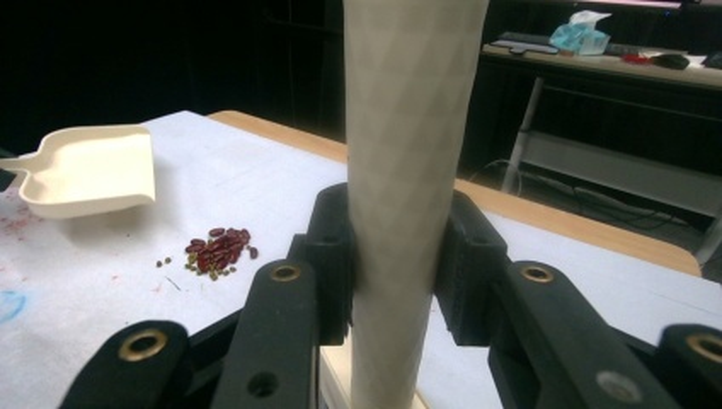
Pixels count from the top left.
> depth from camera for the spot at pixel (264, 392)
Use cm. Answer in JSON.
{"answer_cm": 4.9}
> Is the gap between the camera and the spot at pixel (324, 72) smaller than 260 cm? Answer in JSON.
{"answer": true}
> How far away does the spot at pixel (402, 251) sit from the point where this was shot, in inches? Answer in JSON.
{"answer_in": 3.2}
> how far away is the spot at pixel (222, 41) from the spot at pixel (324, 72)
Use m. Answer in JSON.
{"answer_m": 0.436}
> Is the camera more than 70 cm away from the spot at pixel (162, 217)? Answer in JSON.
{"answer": false}
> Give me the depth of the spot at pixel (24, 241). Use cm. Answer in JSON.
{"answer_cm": 35.5}
